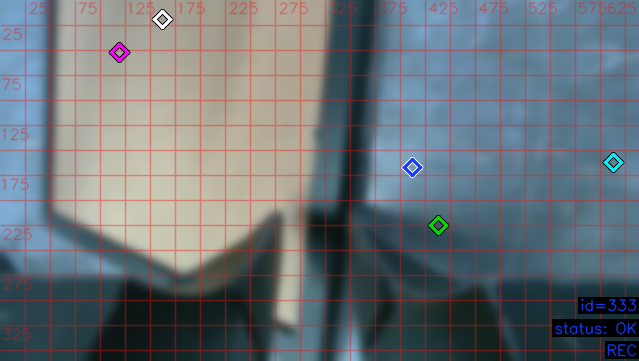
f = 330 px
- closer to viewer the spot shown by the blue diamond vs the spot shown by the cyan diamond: the spot shown by the cyan diamond
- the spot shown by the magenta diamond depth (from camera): 24 centimetres
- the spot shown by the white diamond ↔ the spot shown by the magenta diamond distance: 6 centimetres
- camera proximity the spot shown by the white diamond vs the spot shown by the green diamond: the spot shown by the green diamond
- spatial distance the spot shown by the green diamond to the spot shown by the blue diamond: 3 centimetres
